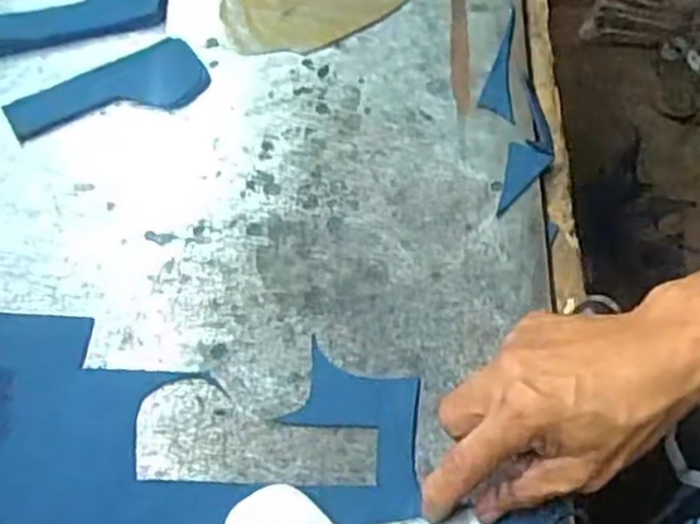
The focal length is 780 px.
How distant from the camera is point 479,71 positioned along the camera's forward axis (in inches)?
21.95

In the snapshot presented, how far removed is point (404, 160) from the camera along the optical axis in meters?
0.525

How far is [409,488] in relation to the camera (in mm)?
420

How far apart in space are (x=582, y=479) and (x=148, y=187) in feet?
1.094

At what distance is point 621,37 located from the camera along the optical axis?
179.4 cm

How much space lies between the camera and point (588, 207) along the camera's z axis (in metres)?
1.620

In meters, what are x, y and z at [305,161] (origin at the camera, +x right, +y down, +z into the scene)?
(-0.030, -0.068, 0.535)

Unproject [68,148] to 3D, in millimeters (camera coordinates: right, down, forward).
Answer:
(-195, -79, 552)

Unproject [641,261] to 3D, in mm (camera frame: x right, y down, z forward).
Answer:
(584, -1, 1547)

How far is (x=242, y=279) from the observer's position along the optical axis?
1.614 feet

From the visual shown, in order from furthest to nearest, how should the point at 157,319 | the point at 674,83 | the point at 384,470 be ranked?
1. the point at 674,83
2. the point at 157,319
3. the point at 384,470

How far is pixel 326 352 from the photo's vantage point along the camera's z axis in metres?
0.463

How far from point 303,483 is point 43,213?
0.255 m

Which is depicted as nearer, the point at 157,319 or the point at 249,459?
the point at 249,459

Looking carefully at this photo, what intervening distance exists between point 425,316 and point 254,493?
141 mm

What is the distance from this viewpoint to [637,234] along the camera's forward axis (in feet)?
5.213

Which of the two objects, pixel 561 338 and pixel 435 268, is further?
pixel 435 268

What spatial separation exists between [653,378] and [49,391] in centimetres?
33.1

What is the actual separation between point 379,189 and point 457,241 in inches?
2.54

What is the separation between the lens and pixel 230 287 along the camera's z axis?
48.8 centimetres

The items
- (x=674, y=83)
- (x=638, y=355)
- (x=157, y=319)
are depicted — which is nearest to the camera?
(x=638, y=355)

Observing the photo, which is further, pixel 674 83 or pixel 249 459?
pixel 674 83

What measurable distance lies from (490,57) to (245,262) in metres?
0.231
